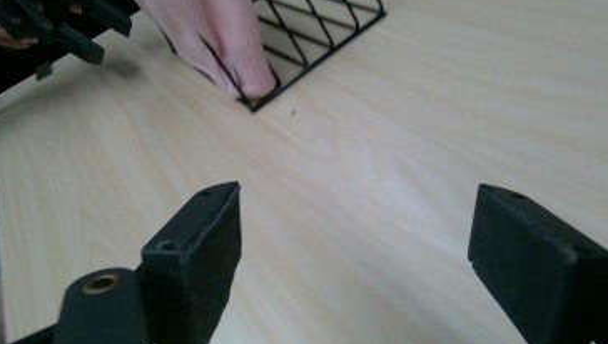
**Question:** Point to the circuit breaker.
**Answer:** circuit breaker not visible

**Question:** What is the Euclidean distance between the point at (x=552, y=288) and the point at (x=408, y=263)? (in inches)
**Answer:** around 4.8 in

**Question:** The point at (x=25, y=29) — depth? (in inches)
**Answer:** around 13.8 in

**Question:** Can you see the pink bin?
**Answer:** no

